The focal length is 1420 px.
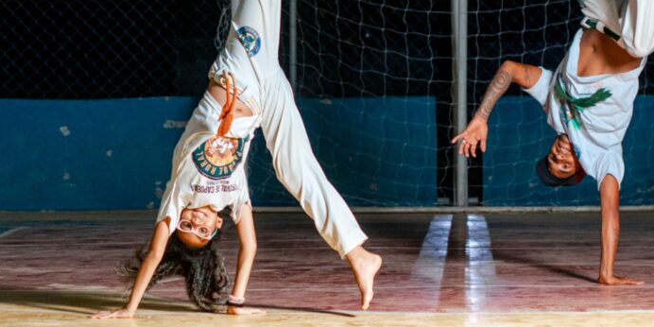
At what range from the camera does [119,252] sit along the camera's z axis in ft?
31.3

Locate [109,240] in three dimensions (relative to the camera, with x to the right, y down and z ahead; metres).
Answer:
(-1.60, 0.57, 10.42)

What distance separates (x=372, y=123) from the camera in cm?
1323

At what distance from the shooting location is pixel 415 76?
18.9m

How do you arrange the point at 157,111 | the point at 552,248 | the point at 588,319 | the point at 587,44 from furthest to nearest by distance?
the point at 157,111
the point at 552,248
the point at 587,44
the point at 588,319

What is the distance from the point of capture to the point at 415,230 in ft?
36.9

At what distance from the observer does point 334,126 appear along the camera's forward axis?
43.1 ft

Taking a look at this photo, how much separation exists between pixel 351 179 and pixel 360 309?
6315mm

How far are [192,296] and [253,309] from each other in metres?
0.30

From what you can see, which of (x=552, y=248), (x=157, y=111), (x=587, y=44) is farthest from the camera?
(x=157, y=111)

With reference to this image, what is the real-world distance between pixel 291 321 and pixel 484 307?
104 cm

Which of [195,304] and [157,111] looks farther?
[157,111]

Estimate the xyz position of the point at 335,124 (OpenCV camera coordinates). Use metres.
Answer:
(0.07, -0.36, 13.15)

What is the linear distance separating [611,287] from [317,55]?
627 cm

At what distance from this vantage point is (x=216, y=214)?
662 cm

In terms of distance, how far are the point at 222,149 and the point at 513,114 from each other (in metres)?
7.20

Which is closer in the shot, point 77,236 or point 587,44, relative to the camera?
point 587,44

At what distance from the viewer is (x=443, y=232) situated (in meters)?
11.0

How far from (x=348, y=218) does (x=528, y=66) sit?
1821 millimetres

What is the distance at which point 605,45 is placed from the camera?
791 centimetres

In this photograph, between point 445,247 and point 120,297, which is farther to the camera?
point 445,247

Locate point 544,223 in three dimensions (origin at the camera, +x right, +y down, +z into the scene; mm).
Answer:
(1806, 497, 11909)

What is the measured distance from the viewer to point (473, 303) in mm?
7061
